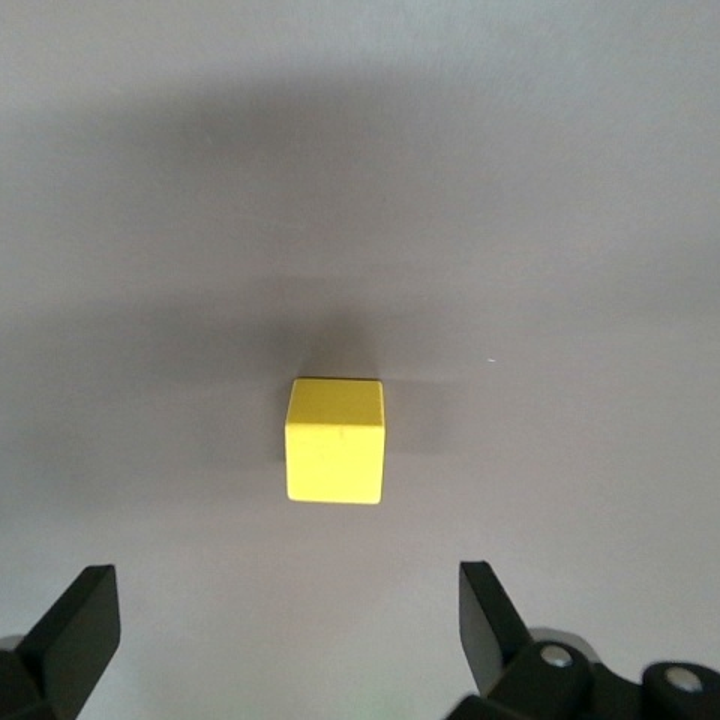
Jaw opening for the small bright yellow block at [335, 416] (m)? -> ~0.049 m
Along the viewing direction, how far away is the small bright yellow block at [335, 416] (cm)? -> ~29.4 cm
